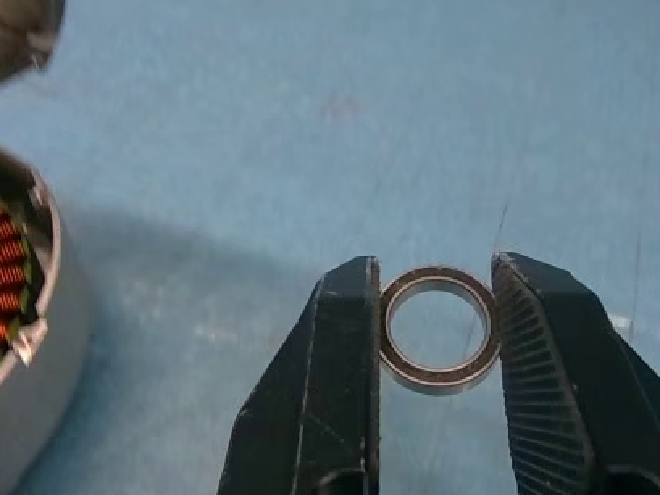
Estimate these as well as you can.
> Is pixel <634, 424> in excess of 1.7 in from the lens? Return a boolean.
True
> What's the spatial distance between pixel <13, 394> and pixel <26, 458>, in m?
0.018 m
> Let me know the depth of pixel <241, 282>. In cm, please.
16.3 cm
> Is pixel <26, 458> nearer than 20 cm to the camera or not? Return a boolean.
True
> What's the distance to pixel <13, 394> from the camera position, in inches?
4.6 in
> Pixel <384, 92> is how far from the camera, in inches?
8.1 in
